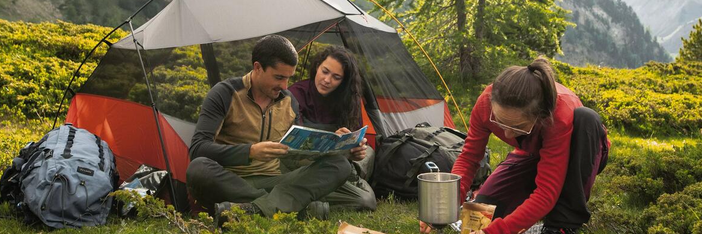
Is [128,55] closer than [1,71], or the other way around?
[128,55]

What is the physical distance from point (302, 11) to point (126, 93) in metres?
1.60

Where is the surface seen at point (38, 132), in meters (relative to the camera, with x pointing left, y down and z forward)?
(3.50, 0.18, 6.51)

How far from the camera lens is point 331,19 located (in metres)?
4.87

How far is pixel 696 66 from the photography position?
1417 centimetres

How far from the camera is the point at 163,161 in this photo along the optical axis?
4391mm

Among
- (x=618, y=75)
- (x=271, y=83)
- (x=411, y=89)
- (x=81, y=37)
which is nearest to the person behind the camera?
(x=271, y=83)

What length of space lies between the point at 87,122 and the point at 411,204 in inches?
122

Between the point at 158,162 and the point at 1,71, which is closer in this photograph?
the point at 158,162

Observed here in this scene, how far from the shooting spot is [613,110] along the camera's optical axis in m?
8.47

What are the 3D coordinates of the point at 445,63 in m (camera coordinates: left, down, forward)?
(-1.87, -1.06, 11.29)

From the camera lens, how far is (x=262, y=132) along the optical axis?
159 inches

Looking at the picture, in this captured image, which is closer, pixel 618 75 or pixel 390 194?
pixel 390 194

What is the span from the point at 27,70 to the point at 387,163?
6134 millimetres

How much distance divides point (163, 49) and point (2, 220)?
1.62 meters

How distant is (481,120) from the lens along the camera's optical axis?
10.3 feet

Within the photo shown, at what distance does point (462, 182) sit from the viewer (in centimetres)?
316

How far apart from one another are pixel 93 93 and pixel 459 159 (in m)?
3.60

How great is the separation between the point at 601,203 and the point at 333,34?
114 inches

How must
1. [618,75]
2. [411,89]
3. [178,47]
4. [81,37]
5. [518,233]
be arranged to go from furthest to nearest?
[618,75]
[81,37]
[411,89]
[178,47]
[518,233]

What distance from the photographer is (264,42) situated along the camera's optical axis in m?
3.75

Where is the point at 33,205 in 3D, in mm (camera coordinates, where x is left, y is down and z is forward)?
(1896, 531, 3469)

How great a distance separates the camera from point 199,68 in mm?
4711
